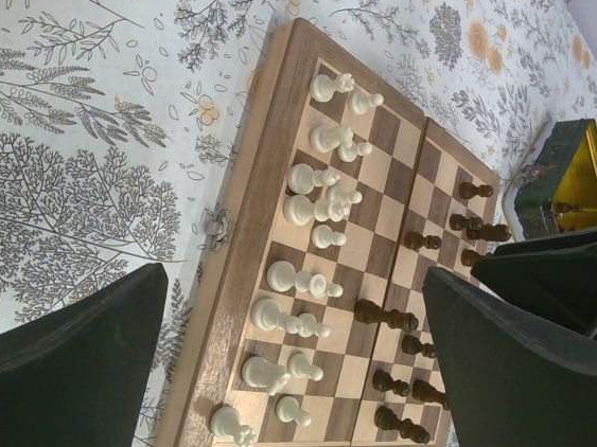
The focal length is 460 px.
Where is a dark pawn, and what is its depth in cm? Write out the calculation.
Pixel: (386, 419)
Endpoints: (376, 414), (428, 442)
Size in pixels = sqrt((428 - 376)**2 + (442 - 414)**2) = 59 px
True size ~ 4.7 cm
Depth = focal length * true size / size in pixels = 460 * 4.7 / 59 = 36.6 cm
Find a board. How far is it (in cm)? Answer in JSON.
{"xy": [224, 340], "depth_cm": 26.4}
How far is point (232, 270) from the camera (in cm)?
26.6
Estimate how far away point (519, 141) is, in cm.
55.3
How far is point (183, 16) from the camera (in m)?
0.265
